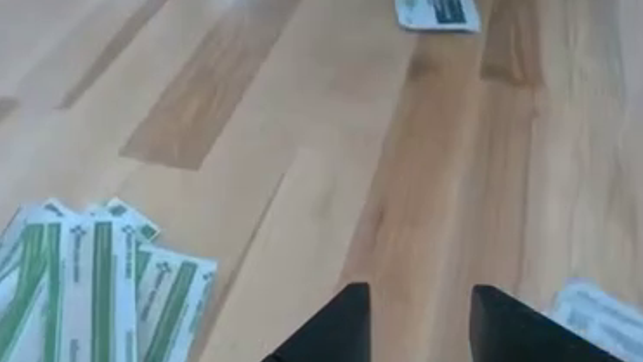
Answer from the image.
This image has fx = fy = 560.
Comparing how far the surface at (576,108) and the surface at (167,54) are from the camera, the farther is the surface at (167,54).
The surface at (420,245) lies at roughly 25 centimeters from the camera.
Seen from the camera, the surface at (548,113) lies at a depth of 31 centimeters.
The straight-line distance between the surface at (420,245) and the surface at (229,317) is 9 centimeters.
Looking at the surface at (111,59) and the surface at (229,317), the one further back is the surface at (111,59).
